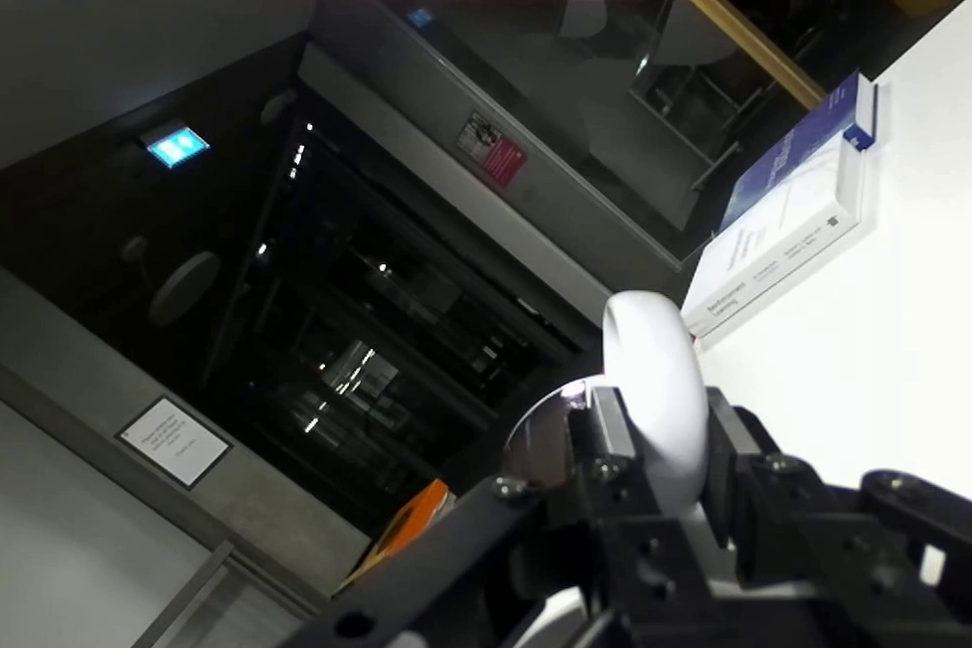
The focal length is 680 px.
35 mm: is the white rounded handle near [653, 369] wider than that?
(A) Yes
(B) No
(B) No
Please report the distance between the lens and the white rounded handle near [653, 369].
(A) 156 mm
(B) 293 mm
(A) 156 mm
